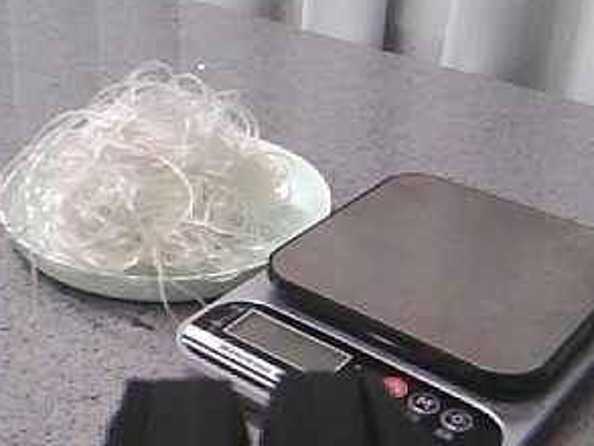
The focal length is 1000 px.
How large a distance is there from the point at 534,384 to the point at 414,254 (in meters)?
0.094

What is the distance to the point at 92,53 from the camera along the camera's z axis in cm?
82.4

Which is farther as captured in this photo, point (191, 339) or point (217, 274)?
point (217, 274)

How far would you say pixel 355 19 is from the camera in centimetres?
89.5

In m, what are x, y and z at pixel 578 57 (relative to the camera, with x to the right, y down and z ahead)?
(0.221, -0.131, 0.801)

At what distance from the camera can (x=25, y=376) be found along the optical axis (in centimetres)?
44.2

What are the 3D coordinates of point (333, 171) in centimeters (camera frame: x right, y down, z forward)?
(2.4, -3.4, 65.0)

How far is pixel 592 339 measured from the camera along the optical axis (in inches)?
18.14

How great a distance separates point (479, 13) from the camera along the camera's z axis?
2.702 feet

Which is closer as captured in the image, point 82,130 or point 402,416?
point 402,416

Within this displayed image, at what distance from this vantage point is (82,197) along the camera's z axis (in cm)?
48.4

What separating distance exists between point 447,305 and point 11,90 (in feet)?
1.400

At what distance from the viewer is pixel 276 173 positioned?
0.555 metres

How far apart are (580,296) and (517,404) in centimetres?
7.3

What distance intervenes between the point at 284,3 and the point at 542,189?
0.408 meters

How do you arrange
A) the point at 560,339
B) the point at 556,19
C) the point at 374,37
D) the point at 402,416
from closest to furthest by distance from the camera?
the point at 402,416 < the point at 560,339 < the point at 556,19 < the point at 374,37

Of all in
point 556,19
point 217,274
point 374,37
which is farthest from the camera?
point 374,37

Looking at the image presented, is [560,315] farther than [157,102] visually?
No

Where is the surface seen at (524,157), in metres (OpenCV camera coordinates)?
(0.153, -0.045, 0.687)

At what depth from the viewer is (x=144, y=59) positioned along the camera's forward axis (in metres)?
0.816

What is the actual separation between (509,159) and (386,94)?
0.132 meters

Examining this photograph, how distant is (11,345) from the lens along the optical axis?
0.461 metres

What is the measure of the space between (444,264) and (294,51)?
0.417 m
